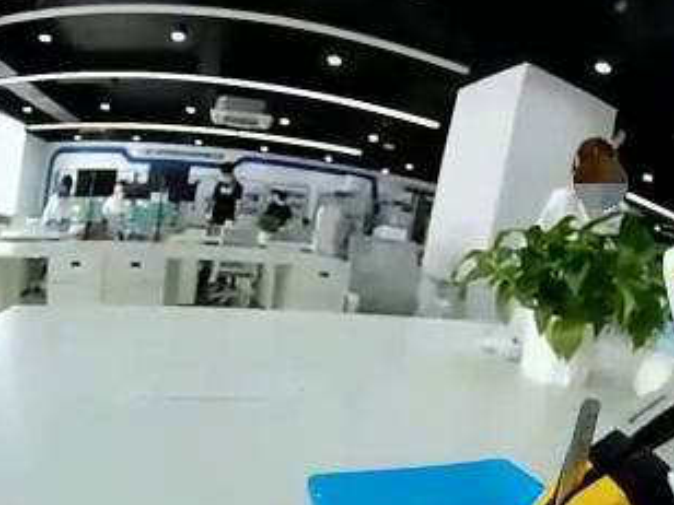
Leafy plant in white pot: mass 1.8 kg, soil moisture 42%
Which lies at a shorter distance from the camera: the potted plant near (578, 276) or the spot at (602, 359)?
potted plant near (578, 276)
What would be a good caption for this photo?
Potted plant on a white office table
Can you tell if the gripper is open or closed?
Not clear from this view
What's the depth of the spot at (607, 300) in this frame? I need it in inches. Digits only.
25.5
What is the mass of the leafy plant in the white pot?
The leafy plant in the white pot has a mass of 1.8 kg.
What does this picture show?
It shows a bright office with a white table in front holding a leafy potted plant and a flat blue object, part of a yellow and black device at the lower right, and several people around desks in the background.
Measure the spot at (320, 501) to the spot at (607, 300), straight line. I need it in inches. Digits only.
23.6
